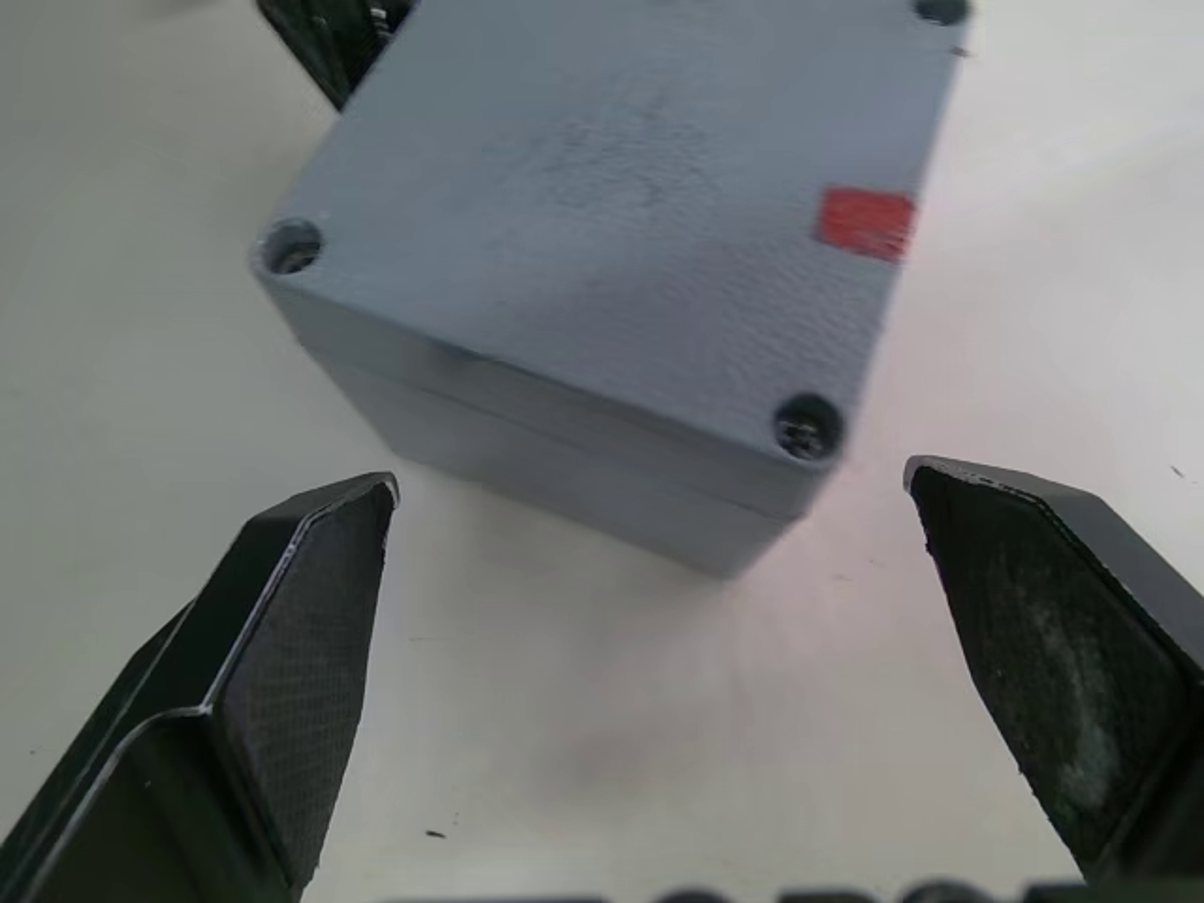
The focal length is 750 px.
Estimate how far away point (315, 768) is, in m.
0.072
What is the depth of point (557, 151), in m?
0.095
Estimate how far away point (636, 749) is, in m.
0.125
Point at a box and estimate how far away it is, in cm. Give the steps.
Location: (621, 247)
Endpoints: (329, 135), (888, 301)
Span in the image = √((888 − 329)² + (301 − 135)²) = 583 px
Real span ≈ 7.3 cm
Depth = focal length × real span ÷ span in the image = 750 × 7.3 ÷ 583 = 9.4 cm
